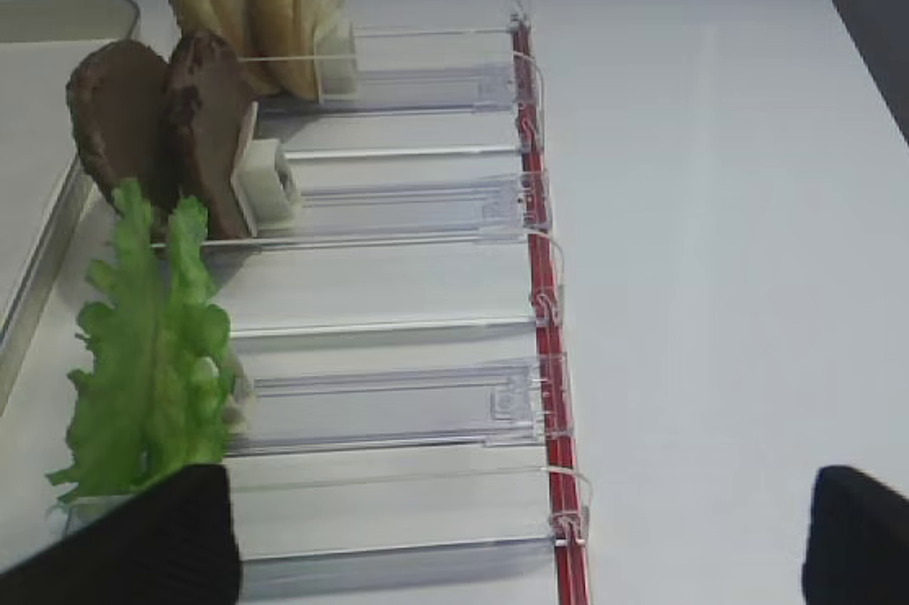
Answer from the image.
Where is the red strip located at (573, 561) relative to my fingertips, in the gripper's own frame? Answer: Right by 18 mm, down by 115 mm and forward by 137 mm
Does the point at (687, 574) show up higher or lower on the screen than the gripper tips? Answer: Lower
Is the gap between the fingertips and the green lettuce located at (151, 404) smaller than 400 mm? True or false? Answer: True
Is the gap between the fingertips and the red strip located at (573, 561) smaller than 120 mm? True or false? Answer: False
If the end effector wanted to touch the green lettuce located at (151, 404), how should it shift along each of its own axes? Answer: Left by 119 mm, down by 45 mm and forward by 127 mm
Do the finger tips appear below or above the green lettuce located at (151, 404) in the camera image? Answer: Below
